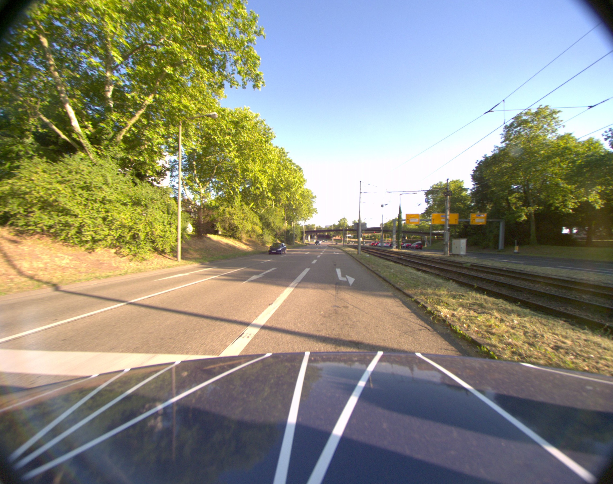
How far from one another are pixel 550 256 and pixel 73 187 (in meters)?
46.7

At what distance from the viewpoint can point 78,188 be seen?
1099 cm

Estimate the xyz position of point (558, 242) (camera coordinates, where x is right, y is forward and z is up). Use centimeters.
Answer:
(4194, 3598, 29)

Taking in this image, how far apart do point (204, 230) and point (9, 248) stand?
1400 centimetres

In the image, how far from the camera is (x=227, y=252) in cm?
2417

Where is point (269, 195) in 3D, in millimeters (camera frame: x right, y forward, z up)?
(-5892, 33344, 7558)

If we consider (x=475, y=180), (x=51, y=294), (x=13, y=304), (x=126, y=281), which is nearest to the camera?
(x=13, y=304)

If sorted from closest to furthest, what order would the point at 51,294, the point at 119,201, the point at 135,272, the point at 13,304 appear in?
the point at 13,304 < the point at 51,294 < the point at 135,272 < the point at 119,201

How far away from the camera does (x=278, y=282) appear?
9.01 metres

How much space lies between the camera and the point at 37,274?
8.82 meters

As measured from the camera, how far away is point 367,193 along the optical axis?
23.4m

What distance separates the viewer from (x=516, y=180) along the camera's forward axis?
34.8 metres

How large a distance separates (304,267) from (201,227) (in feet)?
50.4

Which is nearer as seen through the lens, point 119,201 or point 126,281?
point 126,281

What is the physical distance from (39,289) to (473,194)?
66209 millimetres

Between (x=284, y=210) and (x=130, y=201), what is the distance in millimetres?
46933

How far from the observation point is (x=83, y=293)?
728cm

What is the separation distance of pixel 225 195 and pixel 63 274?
85.7 feet

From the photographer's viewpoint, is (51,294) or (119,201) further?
(119,201)

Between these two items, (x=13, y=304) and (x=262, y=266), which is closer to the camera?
(x=13, y=304)

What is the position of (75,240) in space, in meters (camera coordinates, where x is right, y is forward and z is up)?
(-12.27, 11.39, 0.19)

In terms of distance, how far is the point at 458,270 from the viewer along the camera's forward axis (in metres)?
13.4

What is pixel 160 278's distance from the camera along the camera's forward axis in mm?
10294
